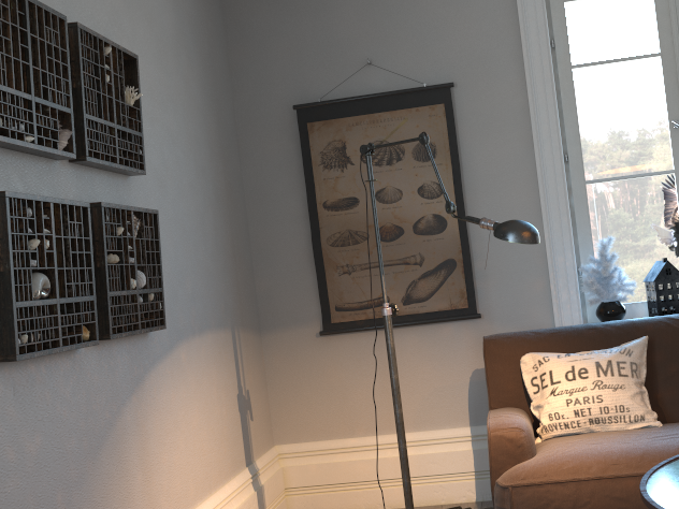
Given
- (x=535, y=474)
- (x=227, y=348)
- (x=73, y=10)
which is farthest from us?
(x=227, y=348)

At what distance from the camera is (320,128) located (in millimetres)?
4654

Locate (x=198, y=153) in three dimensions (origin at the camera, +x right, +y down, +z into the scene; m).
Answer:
(-0.60, -0.43, 4.12)

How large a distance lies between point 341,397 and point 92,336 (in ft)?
6.83

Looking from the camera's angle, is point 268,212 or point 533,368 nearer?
point 533,368

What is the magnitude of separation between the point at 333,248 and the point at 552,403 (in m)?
1.43

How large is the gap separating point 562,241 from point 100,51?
238cm

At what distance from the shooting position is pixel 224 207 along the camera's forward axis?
4.39 m

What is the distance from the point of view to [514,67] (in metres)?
4.54

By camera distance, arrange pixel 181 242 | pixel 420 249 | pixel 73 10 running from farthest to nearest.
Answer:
1. pixel 420 249
2. pixel 181 242
3. pixel 73 10

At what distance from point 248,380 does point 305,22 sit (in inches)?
69.7

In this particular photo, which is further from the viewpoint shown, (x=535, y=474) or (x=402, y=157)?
(x=402, y=157)

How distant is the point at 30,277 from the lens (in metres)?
2.43

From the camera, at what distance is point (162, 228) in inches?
141

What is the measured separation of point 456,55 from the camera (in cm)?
459

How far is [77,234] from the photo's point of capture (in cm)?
272

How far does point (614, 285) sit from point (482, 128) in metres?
0.97

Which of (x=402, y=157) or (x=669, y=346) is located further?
(x=402, y=157)

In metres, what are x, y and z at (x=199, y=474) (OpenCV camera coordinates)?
(-0.53, 0.84, 3.64)

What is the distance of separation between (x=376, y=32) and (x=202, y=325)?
1.73 m

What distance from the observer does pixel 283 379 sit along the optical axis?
4728 millimetres

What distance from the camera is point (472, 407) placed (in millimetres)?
4564

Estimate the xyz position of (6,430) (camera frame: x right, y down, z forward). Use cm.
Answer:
(-81, 43, 236)
